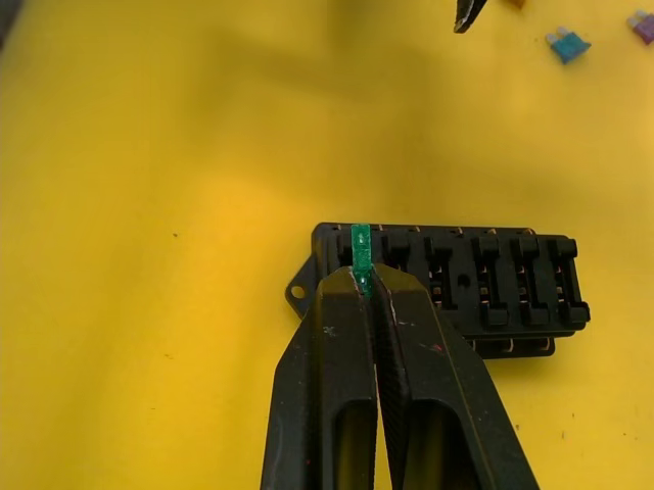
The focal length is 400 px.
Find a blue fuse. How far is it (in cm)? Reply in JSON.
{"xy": [568, 44], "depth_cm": 20.5}
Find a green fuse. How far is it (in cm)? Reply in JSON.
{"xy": [359, 246], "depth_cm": 9.9}
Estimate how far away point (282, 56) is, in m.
0.170
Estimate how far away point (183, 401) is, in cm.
12.6
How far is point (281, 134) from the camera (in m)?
0.159
